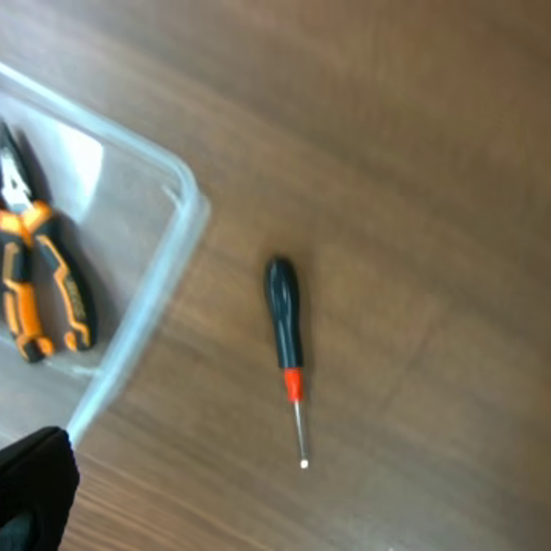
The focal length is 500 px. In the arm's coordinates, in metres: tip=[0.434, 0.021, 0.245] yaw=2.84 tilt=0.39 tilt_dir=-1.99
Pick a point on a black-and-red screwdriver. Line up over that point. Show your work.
Black-and-red screwdriver: at (282, 280)
Where the gripper would land: (301, 307)
Offset right in the image ≈ -0.012 m
Offset up in the image ≈ 0.019 m
Image right, in the arm's axes = (cos(yaw), sin(yaw)) = (cos(2.84), sin(2.84)) = (-0.955, 0.297)
Image up, in the arm's axes = (-sin(yaw), cos(yaw)) = (-0.297, -0.955)
Move = offset right × image right + offset up × image up = -0.012 × (-0.955, 0.297) + 0.019 × (-0.297, -0.955) = (0.006, -0.022) m
New position = tip + move = (0.434, 0.021) + (0.006, -0.022) = (0.440, -0.001) m
Distance to move = √(0.006² + (-0.022)²) = 0.023 m
Lined up before moving (within 0.02 m)? 0.023 ≥ 0.02, so no
